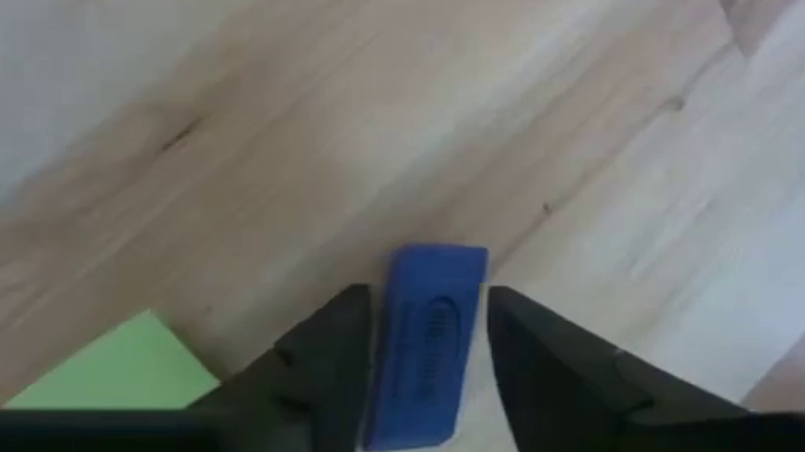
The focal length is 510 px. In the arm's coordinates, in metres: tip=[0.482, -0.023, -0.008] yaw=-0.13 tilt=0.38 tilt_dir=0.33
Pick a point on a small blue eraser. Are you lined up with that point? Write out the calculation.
Small blue eraser: pixel (424, 323)
Spot straight below the gripper: (431, 305)
Offset right in the image ≈ -0.005 m
Offset up in the image ≈ -0.001 m
Image right, in the arm's axes = (cos(yaw), sin(yaw)) = (cos(-0.13), sin(-0.13)) = (0.992, -0.130)
Image up, in the arm's axes = (-sin(yaw), cos(yaw)) = (0.130, 0.992)
Move = offset right · image right + offset up · image up = -0.005 · (0.992, -0.130) + (-0.001) · (0.130, 0.992) = (-0.005, 0.000) m
Goal = tip + move = (0.482, -0.023) + (-0.005, 0.000) = (0.477, -0.023) m
Length of the move = √((-0.005)² + 0.000²) = 0.005 m
Lined up (within 0.02 m)? 0.005 < 0.02, so yes
